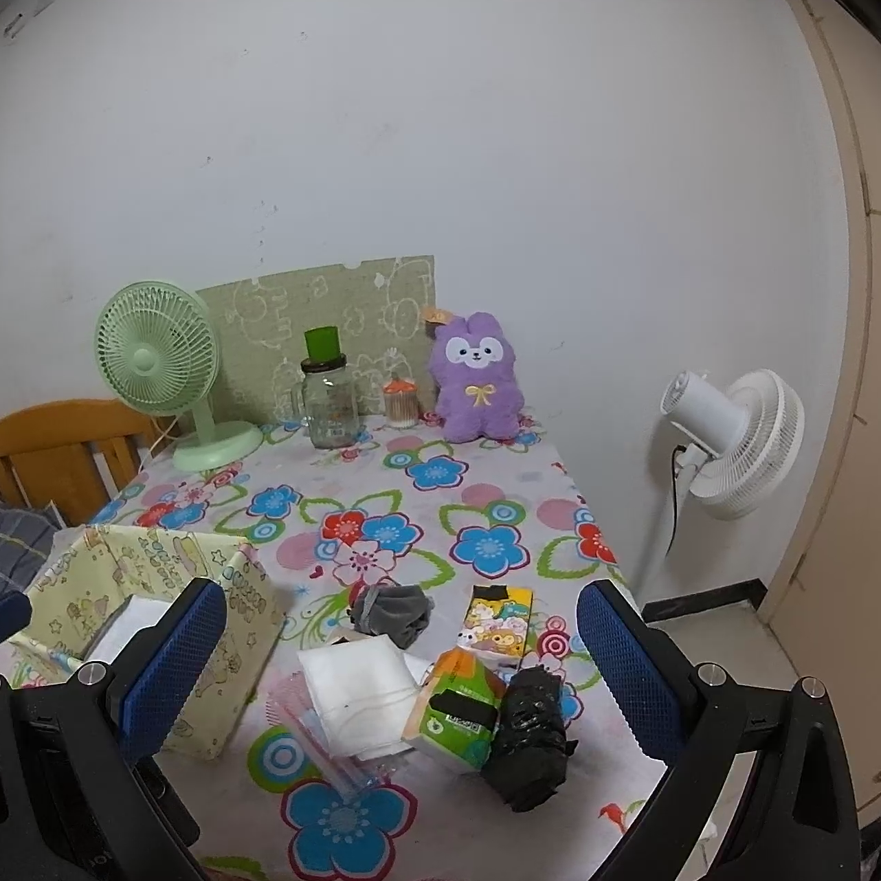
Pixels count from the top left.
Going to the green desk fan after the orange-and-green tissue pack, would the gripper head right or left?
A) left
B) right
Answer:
A) left
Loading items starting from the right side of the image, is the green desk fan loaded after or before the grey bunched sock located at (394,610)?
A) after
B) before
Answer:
A) after
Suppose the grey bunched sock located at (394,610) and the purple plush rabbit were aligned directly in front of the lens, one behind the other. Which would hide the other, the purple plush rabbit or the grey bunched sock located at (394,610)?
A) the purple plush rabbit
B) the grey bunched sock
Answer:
B) the grey bunched sock
